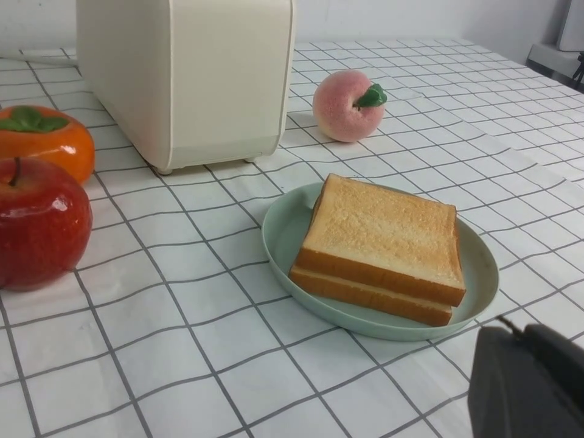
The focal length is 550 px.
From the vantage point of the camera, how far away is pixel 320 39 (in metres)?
0.924

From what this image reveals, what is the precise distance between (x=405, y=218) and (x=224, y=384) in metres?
0.177

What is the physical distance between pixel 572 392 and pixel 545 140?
708 mm

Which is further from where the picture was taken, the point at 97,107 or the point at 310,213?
the point at 97,107

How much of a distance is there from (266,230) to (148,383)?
0.154 m

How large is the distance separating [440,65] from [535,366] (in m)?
0.897

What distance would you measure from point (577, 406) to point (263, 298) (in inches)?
11.86

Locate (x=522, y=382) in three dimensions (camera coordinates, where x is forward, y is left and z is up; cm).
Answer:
(9.1, -3.9, -2.7)

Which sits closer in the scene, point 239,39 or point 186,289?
point 186,289

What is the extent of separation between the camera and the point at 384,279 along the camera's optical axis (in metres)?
0.354

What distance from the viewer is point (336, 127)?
0.581 metres

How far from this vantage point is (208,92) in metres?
0.444

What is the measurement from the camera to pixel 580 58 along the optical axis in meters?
1.172

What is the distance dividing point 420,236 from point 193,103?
20.7 cm

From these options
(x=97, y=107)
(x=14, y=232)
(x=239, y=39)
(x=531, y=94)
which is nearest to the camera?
(x=14, y=232)

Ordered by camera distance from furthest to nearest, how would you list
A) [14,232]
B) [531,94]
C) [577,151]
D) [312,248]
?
[531,94], [577,151], [312,248], [14,232]

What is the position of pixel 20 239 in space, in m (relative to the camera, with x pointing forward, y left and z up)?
(0.315, 0.153, -0.012)

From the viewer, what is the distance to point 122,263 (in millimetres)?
383

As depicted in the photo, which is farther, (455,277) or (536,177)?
(536,177)

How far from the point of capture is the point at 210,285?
1.256 feet

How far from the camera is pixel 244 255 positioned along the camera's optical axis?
414 mm

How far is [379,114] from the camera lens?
586 millimetres

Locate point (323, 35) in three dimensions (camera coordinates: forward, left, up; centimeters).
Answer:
(92.2, -5.2, 30.6)
